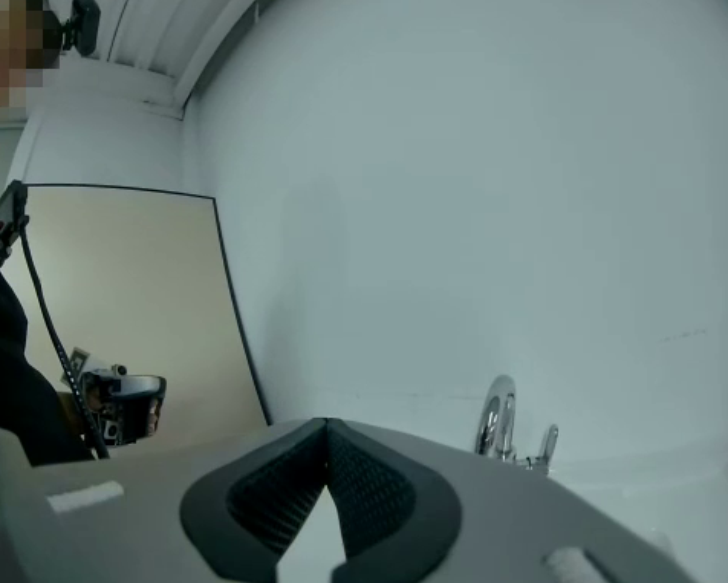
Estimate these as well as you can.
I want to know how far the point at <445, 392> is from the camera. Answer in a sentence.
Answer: Looking through the camera, the point at <445, 392> is about 0.437 m away.
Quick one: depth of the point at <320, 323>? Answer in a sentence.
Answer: Relative to the camera, the point at <320, 323> sits at a depth of 0.615 m.
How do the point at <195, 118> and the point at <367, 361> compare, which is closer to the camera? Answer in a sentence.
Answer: Measured from the camera, the closer of the point at <195, 118> and the point at <367, 361> is the point at <367, 361>.
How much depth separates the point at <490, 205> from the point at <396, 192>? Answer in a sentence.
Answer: From the camera, the point at <396, 192> is more distant than the point at <490, 205> by 0.095 m.
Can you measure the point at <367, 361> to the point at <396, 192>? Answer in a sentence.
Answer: The direct distance between the point at <367, 361> and the point at <396, 192> works out to 0.389 m.
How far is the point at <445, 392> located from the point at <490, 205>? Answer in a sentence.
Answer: The vector from the point at <445, 392> to the point at <490, 205> has a length of 0.362 m.
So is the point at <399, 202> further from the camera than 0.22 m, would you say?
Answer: yep
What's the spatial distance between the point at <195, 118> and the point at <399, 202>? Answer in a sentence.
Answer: The vector from the point at <195, 118> to the point at <399, 202> has a length of 1.663 m.
